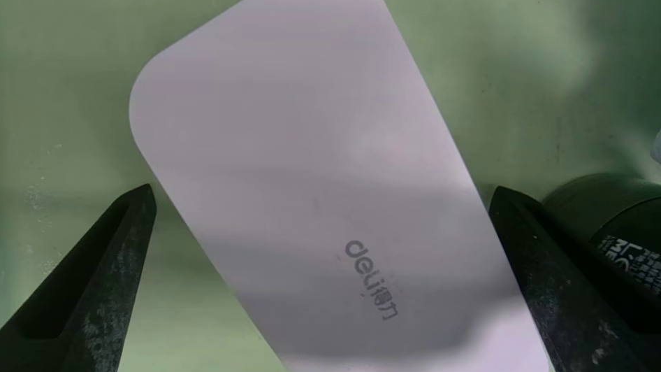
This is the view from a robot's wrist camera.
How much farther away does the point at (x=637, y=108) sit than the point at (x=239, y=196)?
It's 39 millimetres farther away.

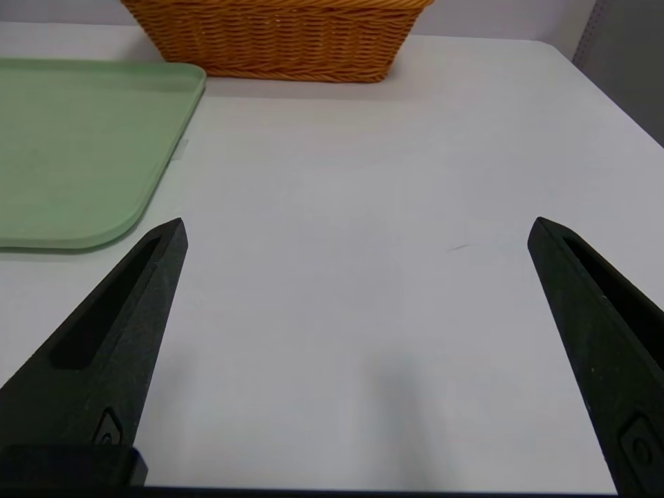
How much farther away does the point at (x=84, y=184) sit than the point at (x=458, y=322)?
It's 70 millimetres farther away.

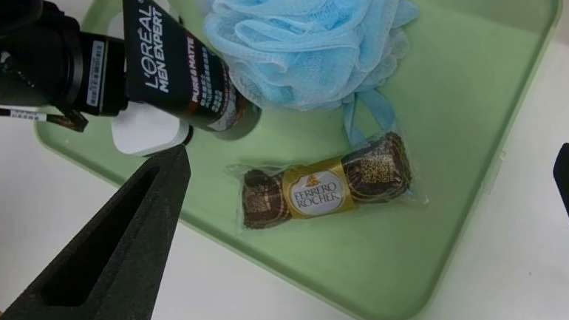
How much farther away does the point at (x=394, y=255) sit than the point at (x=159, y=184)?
It's 210 millimetres farther away.

